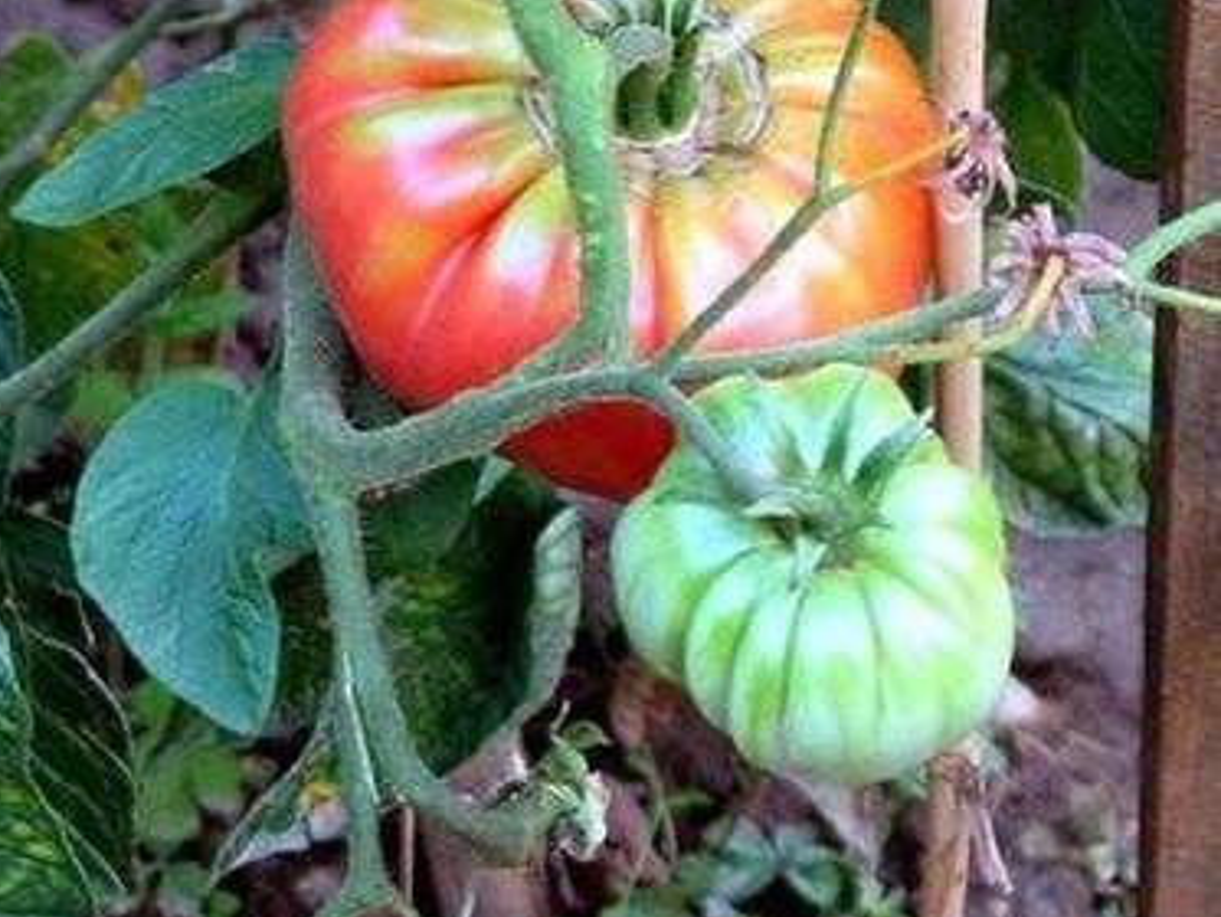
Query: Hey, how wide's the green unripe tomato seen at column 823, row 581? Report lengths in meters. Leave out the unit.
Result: 0.060
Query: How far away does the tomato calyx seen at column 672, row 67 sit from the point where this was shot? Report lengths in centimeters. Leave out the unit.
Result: 76.1
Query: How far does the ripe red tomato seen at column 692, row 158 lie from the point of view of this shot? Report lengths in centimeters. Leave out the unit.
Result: 75.9
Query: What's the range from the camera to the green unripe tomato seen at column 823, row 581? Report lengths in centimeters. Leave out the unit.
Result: 68.6
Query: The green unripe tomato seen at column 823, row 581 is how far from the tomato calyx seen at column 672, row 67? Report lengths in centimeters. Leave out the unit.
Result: 10.9
